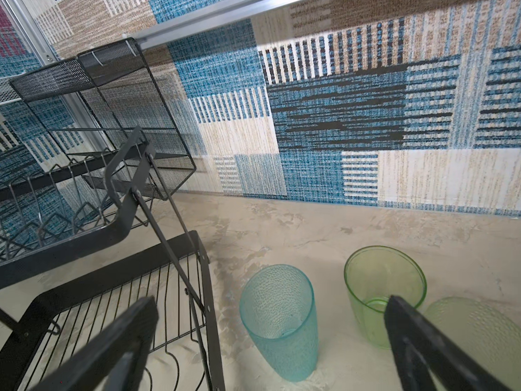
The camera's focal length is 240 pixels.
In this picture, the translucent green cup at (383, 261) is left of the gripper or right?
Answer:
Right
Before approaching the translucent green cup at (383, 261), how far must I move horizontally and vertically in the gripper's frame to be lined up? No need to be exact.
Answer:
0.15 m to the right, then 0.14 m down
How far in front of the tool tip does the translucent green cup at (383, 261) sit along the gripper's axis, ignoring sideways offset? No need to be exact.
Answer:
~0.16 m
